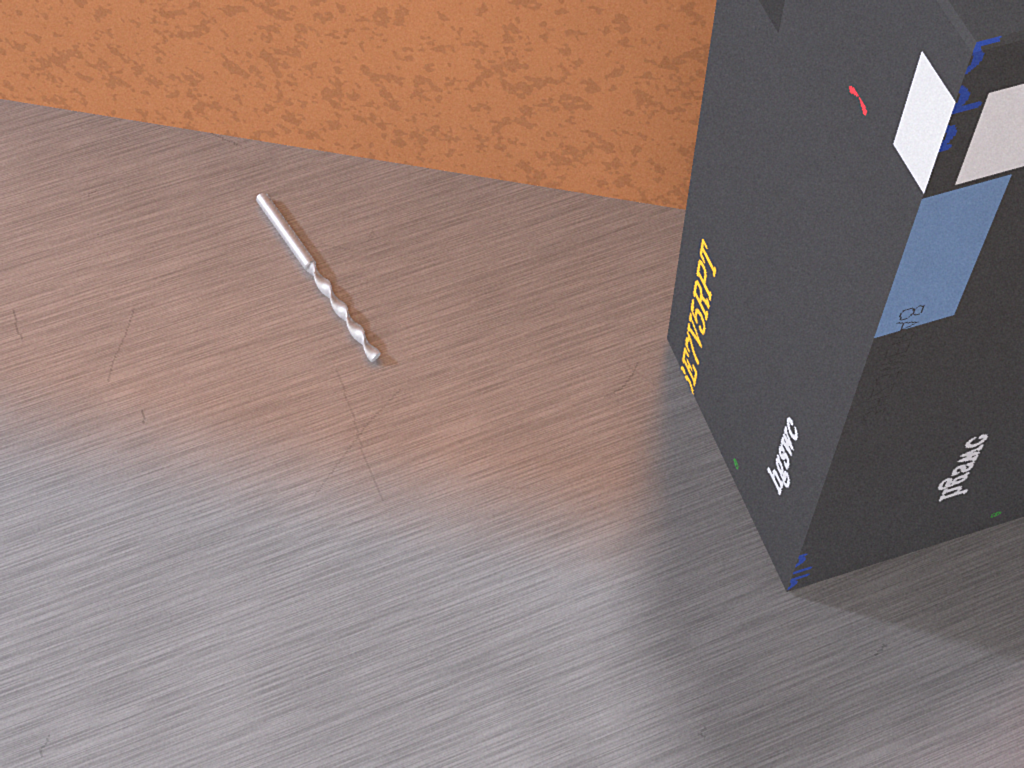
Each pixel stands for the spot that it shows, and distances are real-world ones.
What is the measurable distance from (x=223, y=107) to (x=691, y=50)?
11.6 cm

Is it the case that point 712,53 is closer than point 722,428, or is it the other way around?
point 712,53

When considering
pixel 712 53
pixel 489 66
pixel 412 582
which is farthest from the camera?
pixel 489 66

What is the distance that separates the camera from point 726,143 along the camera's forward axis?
0.278 metres

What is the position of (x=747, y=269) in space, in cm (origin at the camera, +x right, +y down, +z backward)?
(4.3, -2.1, -28.6)

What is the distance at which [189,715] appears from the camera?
30.3cm

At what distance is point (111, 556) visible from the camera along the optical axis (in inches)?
12.64

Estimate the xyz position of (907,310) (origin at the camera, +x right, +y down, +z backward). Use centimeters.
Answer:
(5.9, -1.1, -23.6)

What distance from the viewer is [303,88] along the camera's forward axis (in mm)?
362

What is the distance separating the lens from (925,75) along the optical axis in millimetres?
201

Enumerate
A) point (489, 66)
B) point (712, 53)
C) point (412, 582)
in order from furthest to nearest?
point (489, 66) > point (412, 582) > point (712, 53)

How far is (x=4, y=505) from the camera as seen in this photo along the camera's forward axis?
0.328 meters

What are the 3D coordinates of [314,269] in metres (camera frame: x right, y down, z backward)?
(-0.045, -0.026, -0.357)

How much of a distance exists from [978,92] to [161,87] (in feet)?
0.752

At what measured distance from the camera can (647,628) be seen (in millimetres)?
313

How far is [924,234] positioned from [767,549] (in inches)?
4.53

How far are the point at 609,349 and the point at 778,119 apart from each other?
0.343 ft

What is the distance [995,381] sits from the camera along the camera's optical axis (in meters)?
0.267

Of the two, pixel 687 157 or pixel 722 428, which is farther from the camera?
pixel 687 157

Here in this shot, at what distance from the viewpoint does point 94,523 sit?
325mm

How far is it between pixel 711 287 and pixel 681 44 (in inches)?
2.15

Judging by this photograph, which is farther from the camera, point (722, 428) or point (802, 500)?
point (722, 428)
